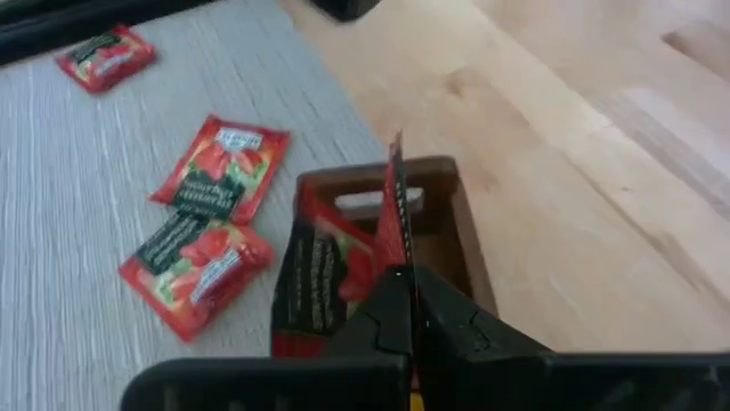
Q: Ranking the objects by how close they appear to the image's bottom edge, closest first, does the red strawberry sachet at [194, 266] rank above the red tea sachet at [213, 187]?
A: yes
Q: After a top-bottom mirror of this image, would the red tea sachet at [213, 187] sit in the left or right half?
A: left
